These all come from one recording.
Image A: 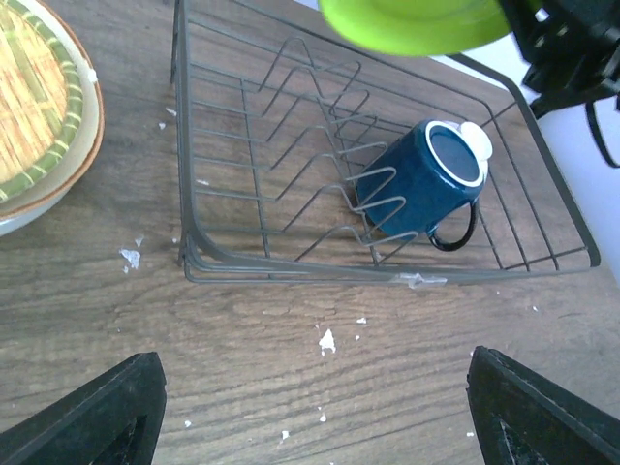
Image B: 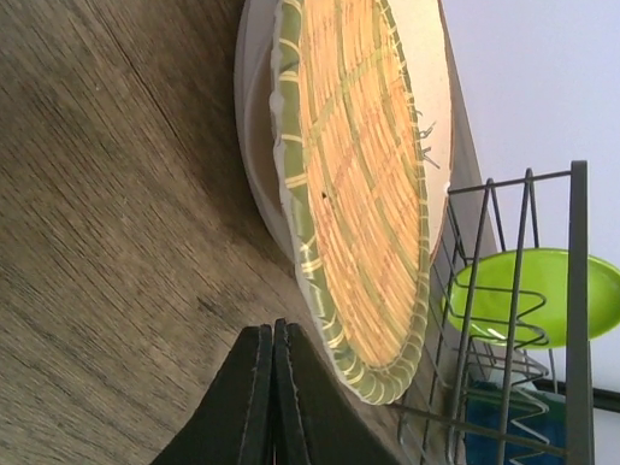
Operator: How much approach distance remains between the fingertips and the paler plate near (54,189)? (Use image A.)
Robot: Approx. 13.8cm.
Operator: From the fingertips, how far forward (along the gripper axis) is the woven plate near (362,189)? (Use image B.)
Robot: Approx. 11.6cm.
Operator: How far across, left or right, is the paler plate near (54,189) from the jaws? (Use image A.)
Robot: 15.2cm to the left.
